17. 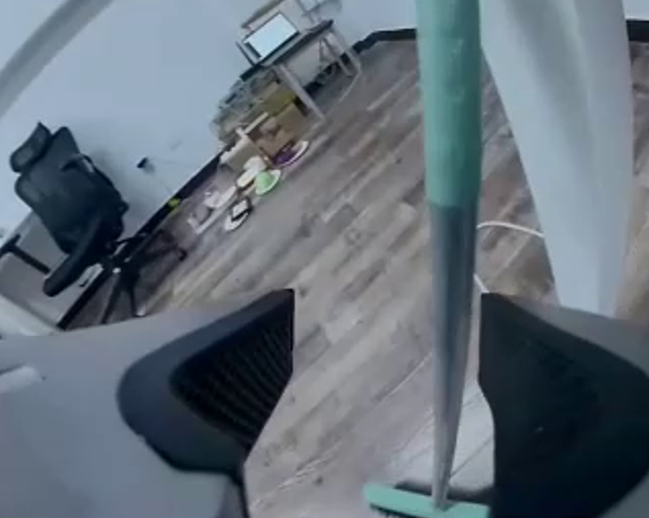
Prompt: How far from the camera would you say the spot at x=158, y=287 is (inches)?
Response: 63.5 in.

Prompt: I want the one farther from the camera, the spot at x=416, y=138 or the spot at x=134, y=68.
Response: The spot at x=134, y=68.

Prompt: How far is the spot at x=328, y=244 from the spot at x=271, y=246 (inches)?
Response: 11.0 in.

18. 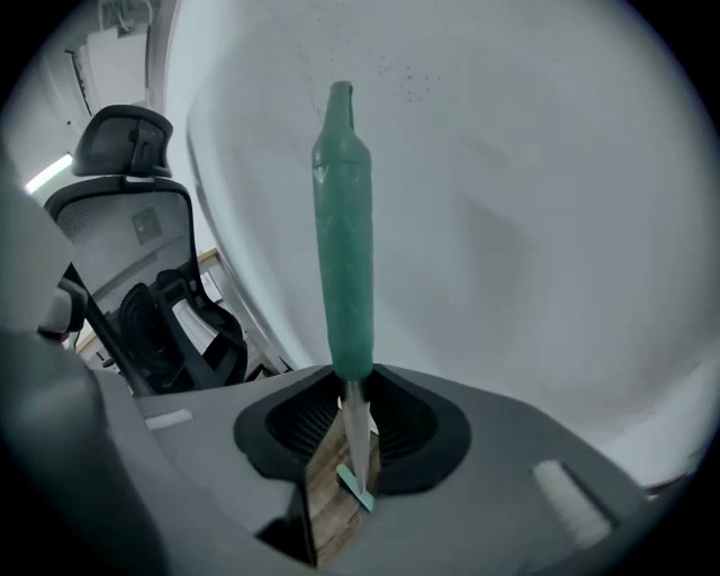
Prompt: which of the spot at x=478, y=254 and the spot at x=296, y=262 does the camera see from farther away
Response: The spot at x=296, y=262.

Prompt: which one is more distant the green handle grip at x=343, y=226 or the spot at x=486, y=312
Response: The spot at x=486, y=312.

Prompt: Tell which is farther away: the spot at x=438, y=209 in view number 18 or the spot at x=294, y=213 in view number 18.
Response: The spot at x=294, y=213 in view number 18.

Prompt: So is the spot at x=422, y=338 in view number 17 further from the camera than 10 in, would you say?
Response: Yes.

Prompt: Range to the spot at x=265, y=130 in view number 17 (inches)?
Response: 57.4 in.

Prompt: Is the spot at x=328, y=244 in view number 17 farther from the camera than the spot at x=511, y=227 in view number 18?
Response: Yes.

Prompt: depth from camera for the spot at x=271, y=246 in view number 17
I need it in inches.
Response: 46.6 in.

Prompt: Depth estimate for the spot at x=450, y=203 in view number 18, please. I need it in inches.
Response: 3.0 in.

